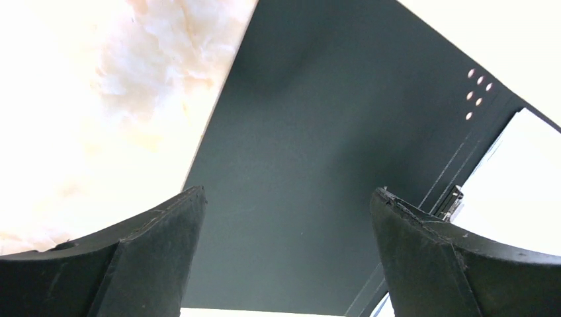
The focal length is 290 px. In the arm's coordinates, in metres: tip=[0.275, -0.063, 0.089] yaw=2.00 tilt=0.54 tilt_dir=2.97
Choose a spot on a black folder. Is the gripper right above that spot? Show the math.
Black folder: pixel (347, 117)
Spot straight below the gripper: (252, 143)
Offset right in the picture ≈ 0.078 m
Offset up in the picture ≈ 0.015 m
Picture right, in the arm's axes = (cos(yaw), sin(yaw)) = (cos(2.00), sin(2.00)) = (-0.416, 0.909)
Picture up, in the arm's axes = (-sin(yaw), cos(yaw)) = (-0.909, -0.416)
Move = offset right × picture right + offset up × picture up = 0.078 × (-0.416, 0.909) + 0.015 × (-0.909, -0.416) = (-0.046, 0.065) m
Target = tip + move = (0.275, -0.063) + (-0.046, 0.065) = (0.229, 0.002) m
Length of the move = √((-0.046)² + 0.065²) = 0.080 m
Lined up (within 0.02 m)? 0.080 ≥ 0.02, so no
